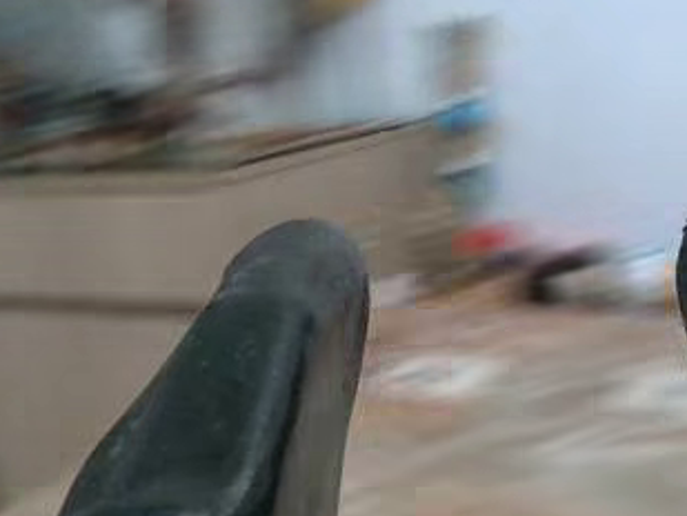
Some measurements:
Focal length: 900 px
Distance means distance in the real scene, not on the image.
distance from the point at (492, 348) to the point at (261, 408)?
95.0 centimetres
Looking at this photo, is the point at (225, 392) farther from the camera than the point at (492, 348)? Reply YES or NO.
NO
What's the camera depth reading for the point at (556, 356)?
94.1 centimetres
